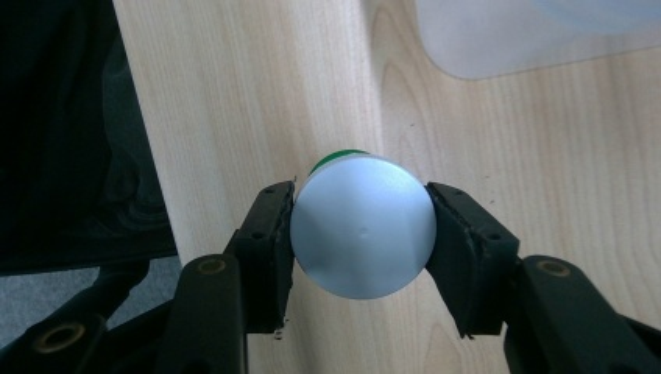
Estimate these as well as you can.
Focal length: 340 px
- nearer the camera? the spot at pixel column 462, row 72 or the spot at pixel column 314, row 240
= spot at pixel column 314, row 240
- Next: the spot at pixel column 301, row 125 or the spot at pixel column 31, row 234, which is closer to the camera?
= spot at pixel column 301, row 125
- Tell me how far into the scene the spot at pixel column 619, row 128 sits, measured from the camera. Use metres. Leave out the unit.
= 0.18
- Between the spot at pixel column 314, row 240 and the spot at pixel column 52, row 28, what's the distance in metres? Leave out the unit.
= 0.25
